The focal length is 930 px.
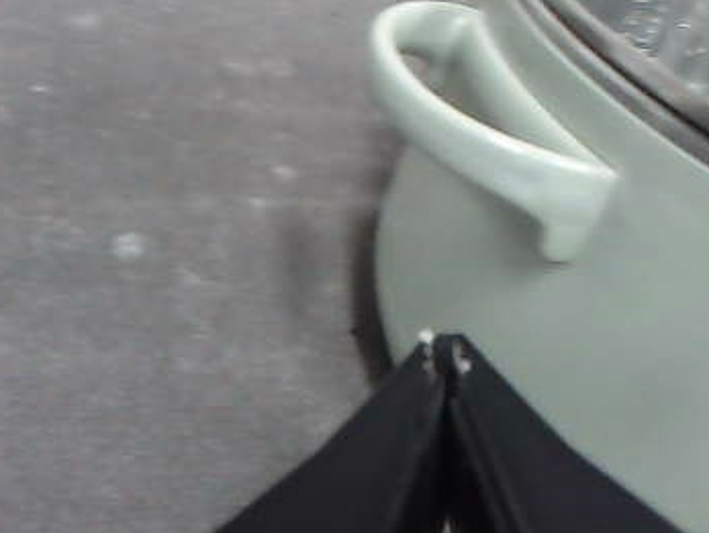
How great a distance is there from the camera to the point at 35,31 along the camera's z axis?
1.316 feet

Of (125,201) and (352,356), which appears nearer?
(352,356)

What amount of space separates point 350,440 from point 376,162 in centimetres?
29.6

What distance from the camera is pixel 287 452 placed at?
0.269m

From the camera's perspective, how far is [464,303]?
233mm

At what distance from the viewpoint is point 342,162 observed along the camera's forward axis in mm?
384

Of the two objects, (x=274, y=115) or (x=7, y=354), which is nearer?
(x=7, y=354)

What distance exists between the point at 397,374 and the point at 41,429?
0.165 metres

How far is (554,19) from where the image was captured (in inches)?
7.85

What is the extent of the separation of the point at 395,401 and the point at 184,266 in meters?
0.215

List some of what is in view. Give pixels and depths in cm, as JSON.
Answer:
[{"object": "steamer", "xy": [695, 323], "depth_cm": 18.1}]

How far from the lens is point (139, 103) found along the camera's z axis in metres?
0.380

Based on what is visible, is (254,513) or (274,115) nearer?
(254,513)

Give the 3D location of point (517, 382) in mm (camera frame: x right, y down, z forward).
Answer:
(39, 28, 221)

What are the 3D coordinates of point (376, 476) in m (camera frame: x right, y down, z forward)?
(0.002, 0.020, 0.093)

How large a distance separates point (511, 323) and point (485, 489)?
0.129m

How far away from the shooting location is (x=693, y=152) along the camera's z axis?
0.559 ft

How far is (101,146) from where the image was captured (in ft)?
1.156
